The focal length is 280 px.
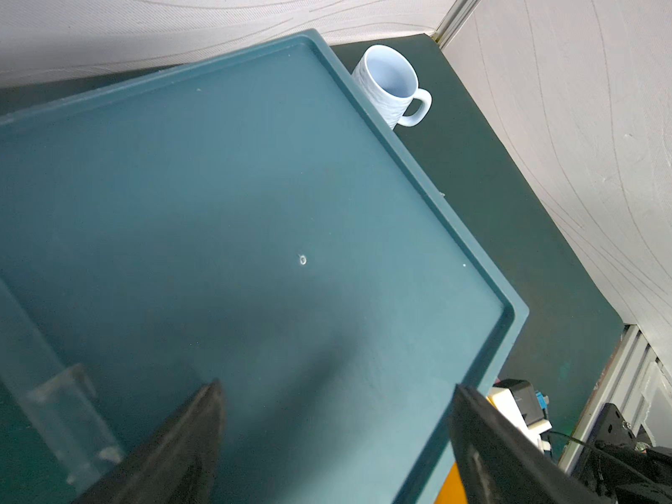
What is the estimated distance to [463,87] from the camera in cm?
60.3

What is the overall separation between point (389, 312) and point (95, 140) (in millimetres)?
138

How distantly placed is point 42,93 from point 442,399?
18.08 inches

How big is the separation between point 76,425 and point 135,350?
2.2cm

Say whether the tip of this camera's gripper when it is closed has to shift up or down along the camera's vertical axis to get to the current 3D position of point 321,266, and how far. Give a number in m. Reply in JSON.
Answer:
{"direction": "up", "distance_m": 0.042}

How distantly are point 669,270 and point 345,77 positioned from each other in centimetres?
72.6

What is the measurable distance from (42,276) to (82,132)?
53mm

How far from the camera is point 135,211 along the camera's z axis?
0.352 ft

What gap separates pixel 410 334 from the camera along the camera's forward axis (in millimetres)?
135

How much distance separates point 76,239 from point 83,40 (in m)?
0.348

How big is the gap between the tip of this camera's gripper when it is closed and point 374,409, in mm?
30

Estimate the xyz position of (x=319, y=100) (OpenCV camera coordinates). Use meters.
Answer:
(-0.009, -0.079, 0.155)

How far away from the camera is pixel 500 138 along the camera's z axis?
2.085 ft

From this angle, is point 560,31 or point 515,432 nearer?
point 515,432

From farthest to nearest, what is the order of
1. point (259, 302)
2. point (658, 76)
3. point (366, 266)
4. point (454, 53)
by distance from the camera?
point (454, 53) → point (658, 76) → point (366, 266) → point (259, 302)

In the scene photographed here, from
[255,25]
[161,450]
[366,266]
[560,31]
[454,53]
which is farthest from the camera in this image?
[454,53]

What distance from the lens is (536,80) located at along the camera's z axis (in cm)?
54.3

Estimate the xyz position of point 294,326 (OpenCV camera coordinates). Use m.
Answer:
(-0.017, 0.029, 0.117)

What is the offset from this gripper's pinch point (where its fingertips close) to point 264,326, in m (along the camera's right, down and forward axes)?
(-0.029, -0.020, 0.016)

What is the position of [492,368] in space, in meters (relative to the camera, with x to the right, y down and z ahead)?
(0.079, 0.055, 0.142)

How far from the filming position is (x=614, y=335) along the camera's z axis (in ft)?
1.846

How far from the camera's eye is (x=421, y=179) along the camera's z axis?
161 millimetres

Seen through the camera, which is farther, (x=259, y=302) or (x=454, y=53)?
(x=454, y=53)

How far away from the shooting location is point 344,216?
140 millimetres

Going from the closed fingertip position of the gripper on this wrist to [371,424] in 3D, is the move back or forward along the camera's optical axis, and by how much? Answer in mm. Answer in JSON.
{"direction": "forward", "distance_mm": 20}

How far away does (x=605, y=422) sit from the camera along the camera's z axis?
0.455 meters

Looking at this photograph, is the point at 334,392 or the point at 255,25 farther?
the point at 255,25
